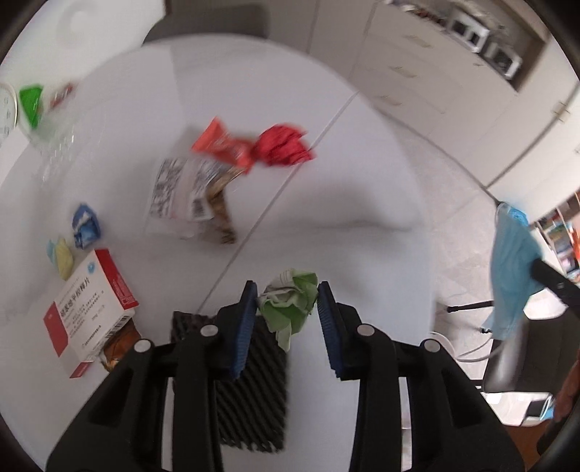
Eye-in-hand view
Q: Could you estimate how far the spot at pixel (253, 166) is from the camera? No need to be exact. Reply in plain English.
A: About 249 mm.
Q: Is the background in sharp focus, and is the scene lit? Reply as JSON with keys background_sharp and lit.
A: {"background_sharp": false, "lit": true}
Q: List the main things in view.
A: Table, crumpled wrappers, torn carton, black sheet, gripper fingers
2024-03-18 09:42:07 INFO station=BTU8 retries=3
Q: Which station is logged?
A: The logged station is BTU8.
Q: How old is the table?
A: Can't tell from the photo
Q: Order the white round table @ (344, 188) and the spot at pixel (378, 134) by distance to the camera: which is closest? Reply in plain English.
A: The closer one is the white round table @ (344, 188).
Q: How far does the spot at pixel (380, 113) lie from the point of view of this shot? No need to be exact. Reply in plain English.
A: 1554 mm from the camera.
